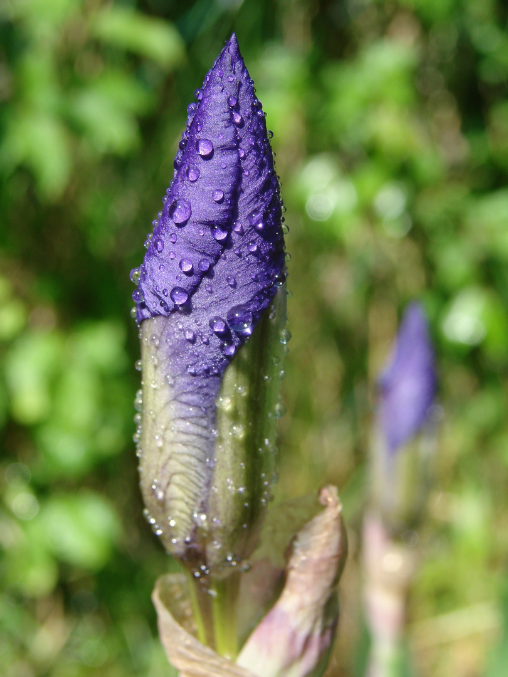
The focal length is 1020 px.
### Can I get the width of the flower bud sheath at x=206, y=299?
16 millimeters wide.

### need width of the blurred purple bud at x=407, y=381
I'd put it at 13 millimeters.

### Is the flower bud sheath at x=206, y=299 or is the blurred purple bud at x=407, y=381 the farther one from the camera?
The blurred purple bud.

